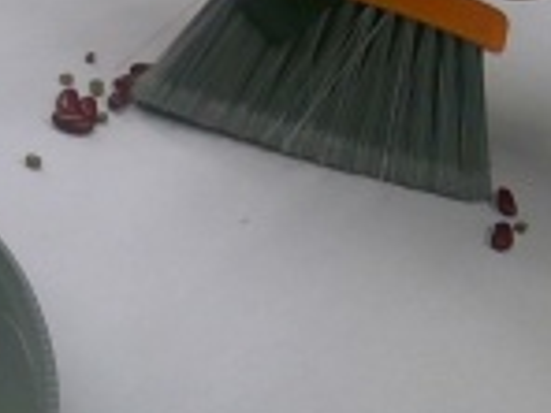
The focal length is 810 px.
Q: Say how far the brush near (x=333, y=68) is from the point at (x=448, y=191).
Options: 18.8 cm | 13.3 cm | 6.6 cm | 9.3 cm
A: 6.6 cm
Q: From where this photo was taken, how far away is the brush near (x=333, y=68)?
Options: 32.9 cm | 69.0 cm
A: 32.9 cm
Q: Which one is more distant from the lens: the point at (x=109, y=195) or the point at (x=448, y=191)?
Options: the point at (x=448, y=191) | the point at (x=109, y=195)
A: the point at (x=448, y=191)
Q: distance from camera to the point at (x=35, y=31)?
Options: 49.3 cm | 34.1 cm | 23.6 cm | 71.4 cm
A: 34.1 cm
